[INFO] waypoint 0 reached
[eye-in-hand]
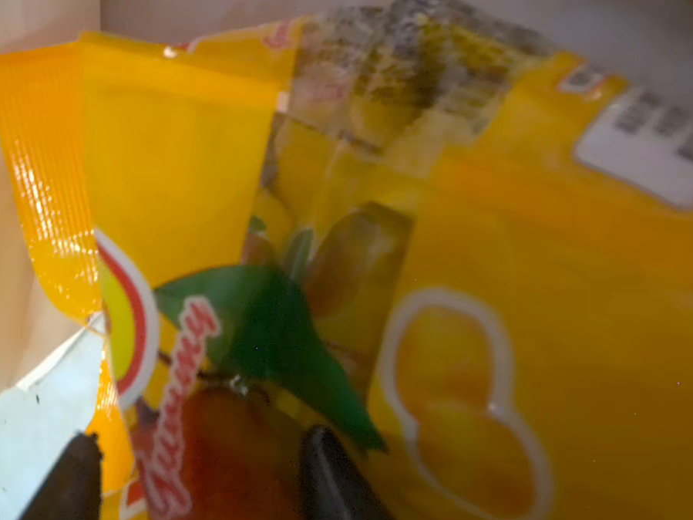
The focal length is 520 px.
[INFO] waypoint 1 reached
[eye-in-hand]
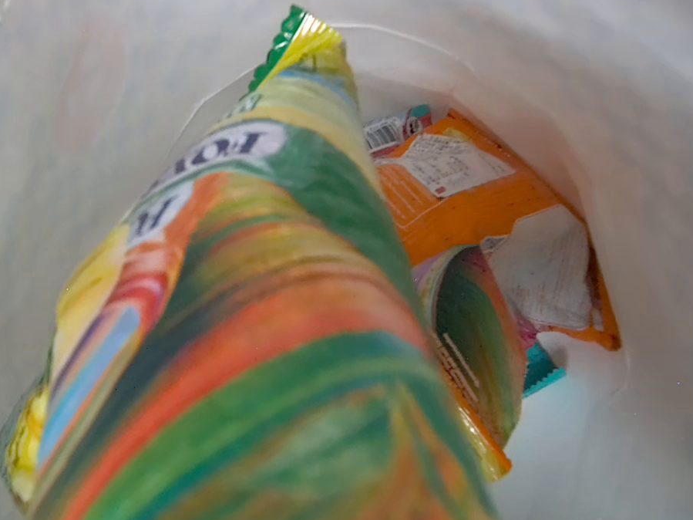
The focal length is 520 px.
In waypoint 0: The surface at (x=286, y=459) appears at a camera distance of 96 mm.
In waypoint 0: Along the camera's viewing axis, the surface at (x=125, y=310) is 82 mm out.
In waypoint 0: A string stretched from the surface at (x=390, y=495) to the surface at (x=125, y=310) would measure 47 mm.
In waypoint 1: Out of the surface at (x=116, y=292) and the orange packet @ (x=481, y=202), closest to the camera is the surface at (x=116, y=292).
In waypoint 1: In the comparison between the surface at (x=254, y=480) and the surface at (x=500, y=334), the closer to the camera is the surface at (x=254, y=480).
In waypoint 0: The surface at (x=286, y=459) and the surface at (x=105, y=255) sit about 45 mm from each other.
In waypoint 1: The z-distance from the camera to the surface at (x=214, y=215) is 74 mm.
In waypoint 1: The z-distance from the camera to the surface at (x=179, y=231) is 73 mm.
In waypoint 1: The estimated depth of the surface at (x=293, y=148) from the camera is 84 mm.
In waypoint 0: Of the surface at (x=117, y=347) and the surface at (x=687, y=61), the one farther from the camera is the surface at (x=687, y=61).
